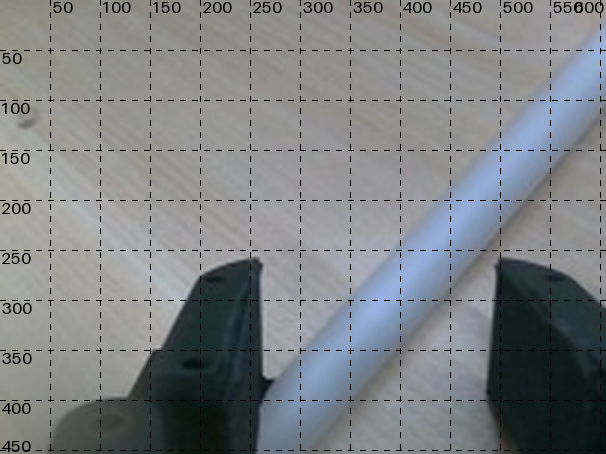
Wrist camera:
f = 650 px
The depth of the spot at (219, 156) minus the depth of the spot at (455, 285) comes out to 24 millimetres.
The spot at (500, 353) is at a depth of 90 millimetres.
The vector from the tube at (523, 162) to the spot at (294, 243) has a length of 48 millimetres.
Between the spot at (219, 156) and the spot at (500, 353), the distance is 79 millimetres.
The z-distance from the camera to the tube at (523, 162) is 128 millimetres.
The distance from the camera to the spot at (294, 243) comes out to 131 millimetres.
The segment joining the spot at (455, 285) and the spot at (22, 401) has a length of 86 millimetres.
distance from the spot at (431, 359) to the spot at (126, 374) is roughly 57 millimetres
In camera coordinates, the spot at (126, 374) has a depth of 123 millimetres.
